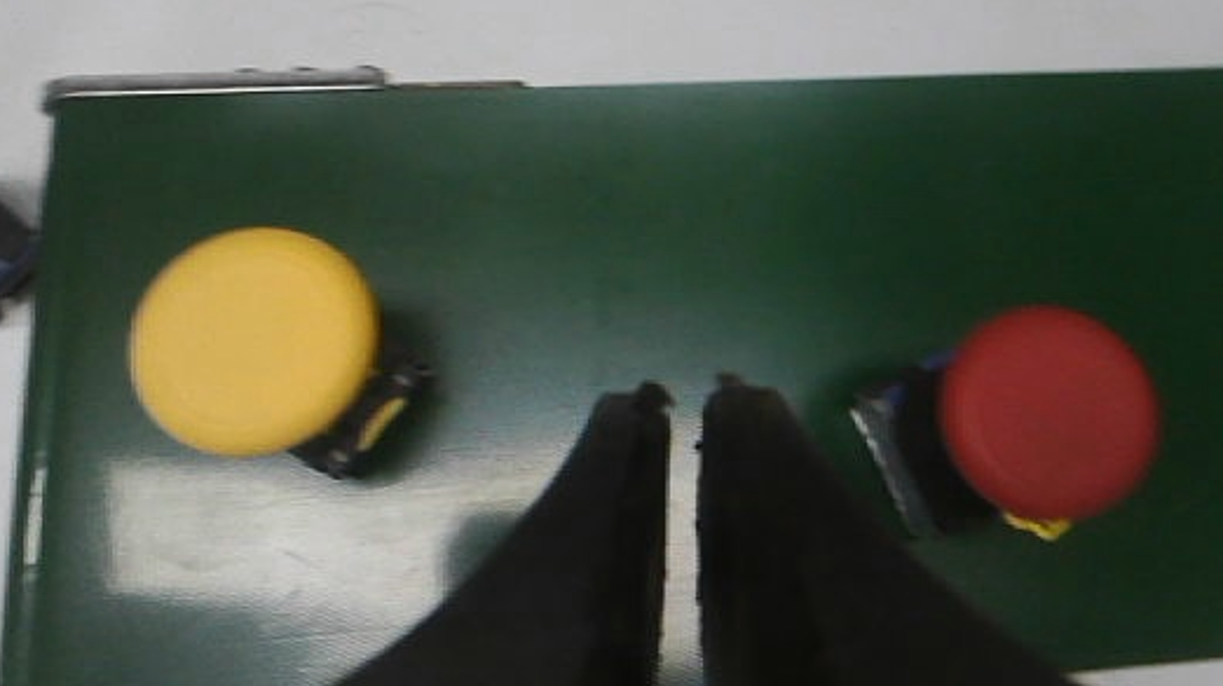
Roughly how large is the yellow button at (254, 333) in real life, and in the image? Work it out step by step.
Real size ≈ 4.3 cm
Opposite edges: (254, 228), (254, 455)
Size in pixels = 455 - 228 = 227 px
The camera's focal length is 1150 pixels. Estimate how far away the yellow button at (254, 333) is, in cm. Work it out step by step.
Depth = focal length · real size / size in pixels = 1150 · 4.3 / 227 = 21.8 cm
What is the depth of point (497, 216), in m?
0.275
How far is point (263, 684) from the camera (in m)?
0.243
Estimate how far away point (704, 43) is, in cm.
36.6
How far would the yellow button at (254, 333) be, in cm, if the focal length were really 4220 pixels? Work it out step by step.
Depth = focal length · real size / size in pixels = 4220 · 4.3 / 227 = 79.9 cm
